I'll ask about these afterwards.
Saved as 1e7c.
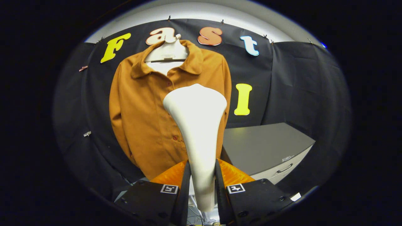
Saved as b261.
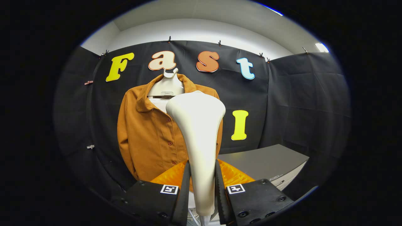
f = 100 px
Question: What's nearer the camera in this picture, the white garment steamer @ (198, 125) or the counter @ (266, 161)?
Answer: the white garment steamer

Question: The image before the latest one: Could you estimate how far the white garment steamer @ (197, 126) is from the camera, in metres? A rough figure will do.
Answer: approximately 0.12 metres

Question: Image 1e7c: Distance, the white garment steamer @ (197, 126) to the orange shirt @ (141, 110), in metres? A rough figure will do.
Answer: approximately 0.24 metres

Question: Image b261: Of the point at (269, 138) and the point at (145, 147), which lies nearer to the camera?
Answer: the point at (145, 147)

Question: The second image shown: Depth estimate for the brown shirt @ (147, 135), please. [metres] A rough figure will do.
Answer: approximately 0.33 metres

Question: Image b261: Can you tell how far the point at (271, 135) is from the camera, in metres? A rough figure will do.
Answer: approximately 0.94 metres

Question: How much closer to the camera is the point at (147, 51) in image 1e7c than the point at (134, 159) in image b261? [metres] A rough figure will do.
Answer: 0.09 metres

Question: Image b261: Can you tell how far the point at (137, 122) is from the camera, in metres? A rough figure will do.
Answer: approximately 0.32 metres

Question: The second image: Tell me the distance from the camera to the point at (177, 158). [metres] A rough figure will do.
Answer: approximately 0.35 metres

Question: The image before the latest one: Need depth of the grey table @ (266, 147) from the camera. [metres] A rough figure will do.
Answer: approximately 0.35 metres

